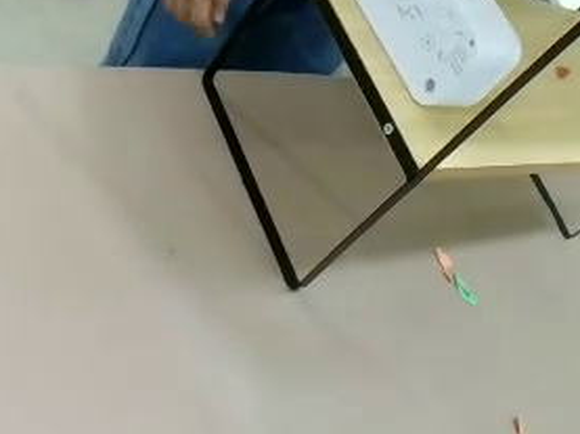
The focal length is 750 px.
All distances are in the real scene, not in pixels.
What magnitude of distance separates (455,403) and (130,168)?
1.085ft

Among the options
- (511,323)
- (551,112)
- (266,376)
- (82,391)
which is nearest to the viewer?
(82,391)

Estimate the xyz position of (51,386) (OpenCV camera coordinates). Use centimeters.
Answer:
(-15.3, 10.3, 45.4)

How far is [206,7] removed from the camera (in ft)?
2.198

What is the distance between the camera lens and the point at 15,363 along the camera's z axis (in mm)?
451

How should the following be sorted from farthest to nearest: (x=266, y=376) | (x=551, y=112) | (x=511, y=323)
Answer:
(x=511, y=323), (x=551, y=112), (x=266, y=376)

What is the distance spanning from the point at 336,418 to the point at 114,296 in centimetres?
18.5

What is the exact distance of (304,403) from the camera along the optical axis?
0.540m

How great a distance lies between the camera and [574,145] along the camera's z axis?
603 mm

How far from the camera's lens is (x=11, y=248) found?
495 millimetres

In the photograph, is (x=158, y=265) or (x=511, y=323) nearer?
(x=158, y=265)

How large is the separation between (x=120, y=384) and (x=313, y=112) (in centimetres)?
35.8

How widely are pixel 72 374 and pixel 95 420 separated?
0.034m

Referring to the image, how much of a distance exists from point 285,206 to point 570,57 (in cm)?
31.2

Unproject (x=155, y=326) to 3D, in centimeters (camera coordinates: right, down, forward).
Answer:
(-9.4, 7.4, 51.7)

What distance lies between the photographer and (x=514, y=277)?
0.753 metres

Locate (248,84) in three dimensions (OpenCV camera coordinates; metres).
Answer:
(-0.041, -0.126, 0.711)

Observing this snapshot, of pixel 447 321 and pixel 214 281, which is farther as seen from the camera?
pixel 447 321

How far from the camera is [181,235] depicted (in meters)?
0.574

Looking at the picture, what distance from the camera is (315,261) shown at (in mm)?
623

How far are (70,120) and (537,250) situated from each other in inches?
20.20

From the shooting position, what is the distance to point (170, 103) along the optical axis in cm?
64.7
